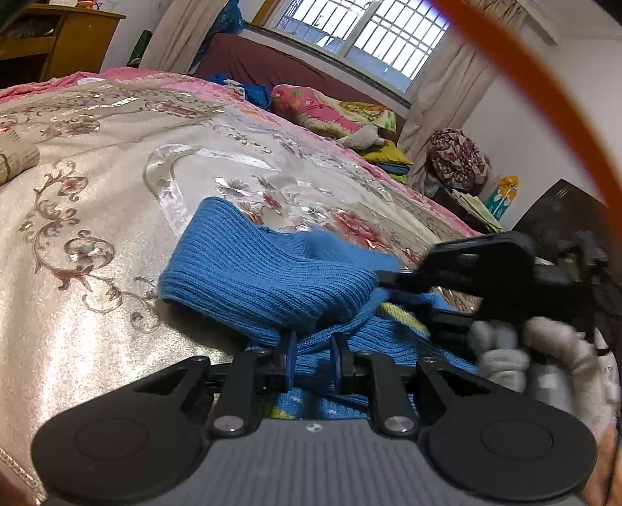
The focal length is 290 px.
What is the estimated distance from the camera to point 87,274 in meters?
0.129

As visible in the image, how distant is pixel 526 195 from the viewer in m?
1.452

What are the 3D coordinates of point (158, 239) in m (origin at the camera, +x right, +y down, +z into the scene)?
(-0.113, -0.024, 0.188)

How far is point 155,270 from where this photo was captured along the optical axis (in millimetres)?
166

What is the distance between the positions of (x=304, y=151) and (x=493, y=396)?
2.192 ft

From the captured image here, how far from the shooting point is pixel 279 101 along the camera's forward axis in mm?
1499

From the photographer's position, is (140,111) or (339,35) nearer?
(140,111)

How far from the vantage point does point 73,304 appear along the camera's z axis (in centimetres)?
11.3

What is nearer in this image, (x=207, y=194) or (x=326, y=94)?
(x=207, y=194)

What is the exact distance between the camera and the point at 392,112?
164.3cm

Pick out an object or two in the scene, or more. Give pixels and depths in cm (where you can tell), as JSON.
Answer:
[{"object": "orange cable", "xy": [544, 97]}, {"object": "window", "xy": [369, 35]}, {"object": "wooden cabinet", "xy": [58, 42]}, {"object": "floral bedspread", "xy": [97, 194], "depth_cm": 18.5}, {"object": "dark red headboard", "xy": [271, 65], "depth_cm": 162.9}, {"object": "dark cabinet", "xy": [563, 210]}]

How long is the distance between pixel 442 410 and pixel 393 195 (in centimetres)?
78.8

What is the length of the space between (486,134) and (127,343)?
2.471 meters

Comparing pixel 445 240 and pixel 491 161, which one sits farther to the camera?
pixel 491 161

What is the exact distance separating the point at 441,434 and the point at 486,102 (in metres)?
2.612

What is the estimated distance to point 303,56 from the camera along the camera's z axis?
66.92 inches

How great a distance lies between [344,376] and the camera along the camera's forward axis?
0.096m

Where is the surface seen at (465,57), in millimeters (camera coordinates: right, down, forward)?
(1133, -1607, 1512)
